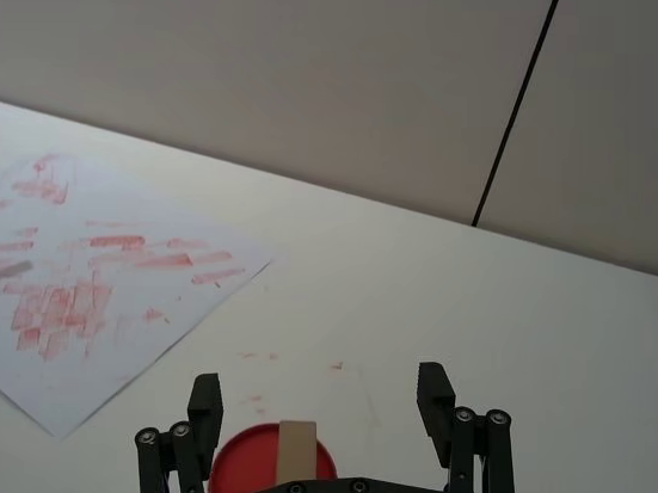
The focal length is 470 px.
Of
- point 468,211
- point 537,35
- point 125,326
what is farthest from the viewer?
point 468,211

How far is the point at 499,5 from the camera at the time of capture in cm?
35.6

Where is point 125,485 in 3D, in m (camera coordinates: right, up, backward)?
(-0.106, -0.124, -0.234)

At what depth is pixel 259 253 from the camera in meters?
0.396

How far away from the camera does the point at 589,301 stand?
1.291ft

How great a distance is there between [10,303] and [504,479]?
1.081 feet

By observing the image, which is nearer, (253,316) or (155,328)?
(155,328)

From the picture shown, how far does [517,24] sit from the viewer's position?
0.360 meters

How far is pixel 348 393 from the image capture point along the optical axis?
298mm

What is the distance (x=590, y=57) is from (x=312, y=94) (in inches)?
8.88

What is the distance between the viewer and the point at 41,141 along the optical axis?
1.606 feet

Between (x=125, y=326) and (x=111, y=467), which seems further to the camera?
(x=125, y=326)

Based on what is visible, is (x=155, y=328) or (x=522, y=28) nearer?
(x=155, y=328)

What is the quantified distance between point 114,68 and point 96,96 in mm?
48

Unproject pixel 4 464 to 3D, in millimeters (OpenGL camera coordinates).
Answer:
(-170, -115, -233)

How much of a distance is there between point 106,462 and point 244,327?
12.1cm

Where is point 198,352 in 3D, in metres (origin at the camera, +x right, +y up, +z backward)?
(-0.087, -0.071, -0.307)

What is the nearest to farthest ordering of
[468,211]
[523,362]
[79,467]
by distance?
[79,467] < [523,362] < [468,211]

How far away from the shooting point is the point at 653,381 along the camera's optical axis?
33.6 cm

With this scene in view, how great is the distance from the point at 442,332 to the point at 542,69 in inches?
8.53

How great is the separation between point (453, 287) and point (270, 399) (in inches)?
7.20

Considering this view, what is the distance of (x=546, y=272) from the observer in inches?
16.37

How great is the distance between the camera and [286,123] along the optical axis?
0.471 meters
